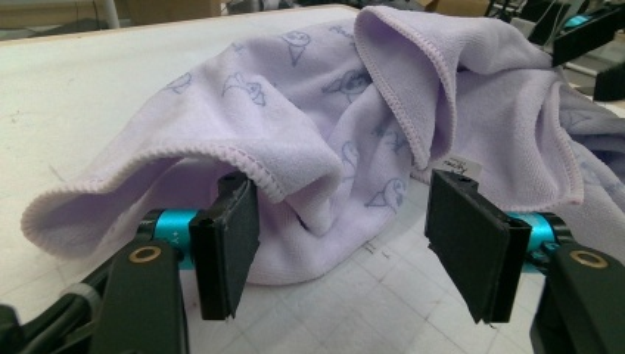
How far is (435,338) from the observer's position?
0.421ft

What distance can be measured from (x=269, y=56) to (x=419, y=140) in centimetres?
9.2

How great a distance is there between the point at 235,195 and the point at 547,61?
248 millimetres

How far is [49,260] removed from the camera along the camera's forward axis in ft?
0.433

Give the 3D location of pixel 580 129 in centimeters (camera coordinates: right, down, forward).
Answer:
(16.9, -3.0, 20.1)

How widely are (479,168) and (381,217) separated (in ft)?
0.268

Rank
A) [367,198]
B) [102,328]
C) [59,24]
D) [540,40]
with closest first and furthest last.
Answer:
[102,328], [367,198], [59,24], [540,40]

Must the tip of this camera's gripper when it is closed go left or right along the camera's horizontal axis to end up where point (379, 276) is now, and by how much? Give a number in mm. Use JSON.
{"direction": "right", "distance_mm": 21}

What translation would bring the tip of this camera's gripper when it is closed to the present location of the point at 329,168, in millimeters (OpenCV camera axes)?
(-3, -11, 8)

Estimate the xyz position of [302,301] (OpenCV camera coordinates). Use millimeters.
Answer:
(-4, 52, 133)

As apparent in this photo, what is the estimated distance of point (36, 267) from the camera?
12.9 cm

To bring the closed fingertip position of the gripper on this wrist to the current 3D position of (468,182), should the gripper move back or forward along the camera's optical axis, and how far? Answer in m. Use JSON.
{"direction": "back", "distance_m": 0.021}

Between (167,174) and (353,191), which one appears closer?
(167,174)

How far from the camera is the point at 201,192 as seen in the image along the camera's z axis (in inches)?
5.39

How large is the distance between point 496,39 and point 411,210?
11.5 centimetres

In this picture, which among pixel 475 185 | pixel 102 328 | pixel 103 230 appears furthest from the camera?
pixel 103 230

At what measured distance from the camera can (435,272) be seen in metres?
0.153

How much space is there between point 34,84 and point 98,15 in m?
2.039

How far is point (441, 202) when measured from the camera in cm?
9.4

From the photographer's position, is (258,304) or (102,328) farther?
(258,304)

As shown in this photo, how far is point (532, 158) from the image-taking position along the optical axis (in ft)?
0.597

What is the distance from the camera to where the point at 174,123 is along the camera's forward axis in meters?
0.116

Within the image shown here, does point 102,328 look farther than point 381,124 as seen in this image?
No

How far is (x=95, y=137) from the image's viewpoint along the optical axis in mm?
196

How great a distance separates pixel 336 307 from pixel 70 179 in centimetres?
15.2

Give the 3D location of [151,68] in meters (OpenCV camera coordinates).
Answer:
(-0.141, -0.095, 0.278)

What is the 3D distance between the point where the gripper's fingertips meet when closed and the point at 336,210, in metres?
0.046
